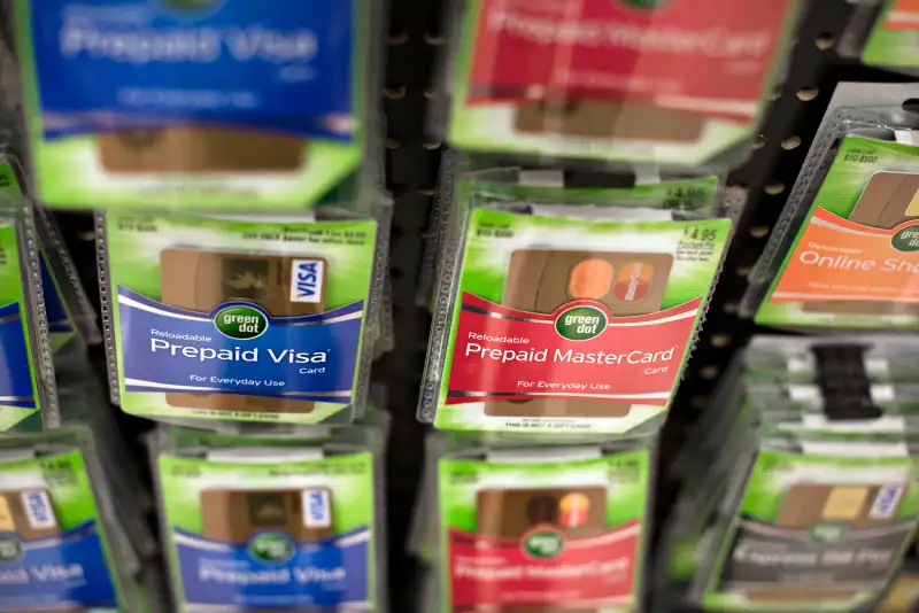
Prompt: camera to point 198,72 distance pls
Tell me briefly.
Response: The depth is 14.5 inches.

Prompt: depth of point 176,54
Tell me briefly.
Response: I'd say 14.5 inches.

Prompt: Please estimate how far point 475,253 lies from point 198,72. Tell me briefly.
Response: Somewhere around 4.2 inches.

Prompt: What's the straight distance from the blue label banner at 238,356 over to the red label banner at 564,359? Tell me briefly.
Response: It's about 4.4 inches.

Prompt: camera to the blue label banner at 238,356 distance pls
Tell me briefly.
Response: 17.5 inches.

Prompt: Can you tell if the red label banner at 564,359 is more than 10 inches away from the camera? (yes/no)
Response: Yes

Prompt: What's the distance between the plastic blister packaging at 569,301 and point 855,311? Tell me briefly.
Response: roughly 4.6 inches

